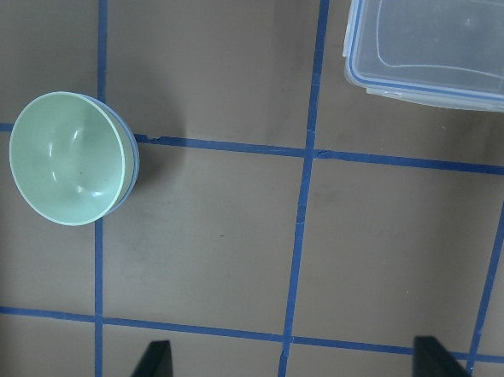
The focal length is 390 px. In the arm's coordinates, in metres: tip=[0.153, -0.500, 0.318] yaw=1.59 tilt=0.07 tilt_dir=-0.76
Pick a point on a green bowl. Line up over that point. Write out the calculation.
Green bowl: at (67, 158)
Going straight down, the gripper lands at: (284, 214)
Offset right in the picture ≈ -0.260 m
Offset up in the picture ≈ 0.072 m
Picture right, in the arm's axes = (cos(yaw), sin(yaw)) = (cos(1.59), sin(1.59)) = (-0.019, 1.000)
Picture up, in the arm's axes = (-sin(yaw), cos(yaw)) = (-1.000, -0.019)
Move = offset right × picture right + offset up × picture up = -0.260 × (-0.019, 1.000) + 0.072 × (-1.000, -0.019) = (-0.067, -0.261) m
Goal = tip + move = (0.153, -0.500) + (-0.067, -0.261) = (0.086, -0.761) m
Distance to move = √((-0.067)² + (-0.261)²) = 0.269 m
Lined up before the move (within 0.02 m)? 0.269 ≥ 0.02, so no
